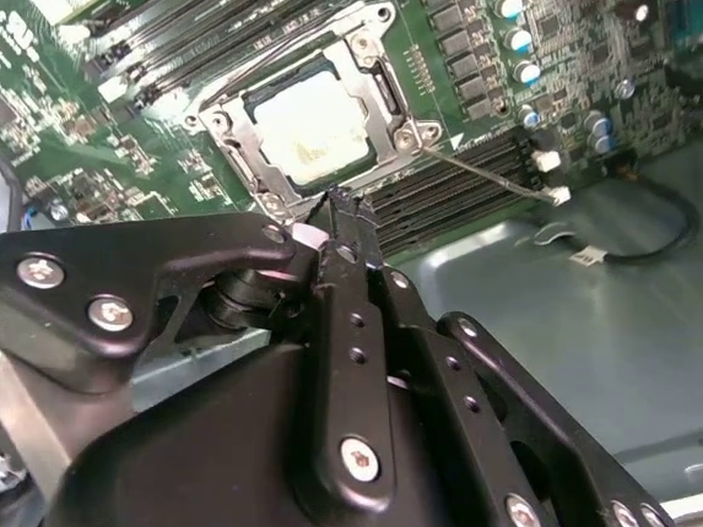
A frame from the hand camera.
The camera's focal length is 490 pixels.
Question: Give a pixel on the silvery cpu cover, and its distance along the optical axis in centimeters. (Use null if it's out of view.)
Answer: column 239, row 140, 21.7 centimeters

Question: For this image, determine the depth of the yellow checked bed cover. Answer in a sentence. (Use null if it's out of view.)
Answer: null

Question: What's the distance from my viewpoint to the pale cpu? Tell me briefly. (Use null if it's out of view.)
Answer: Estimated at 21.2 centimeters.

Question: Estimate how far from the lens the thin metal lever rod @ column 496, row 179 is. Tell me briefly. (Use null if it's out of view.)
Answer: About 23.3 centimeters from the camera.

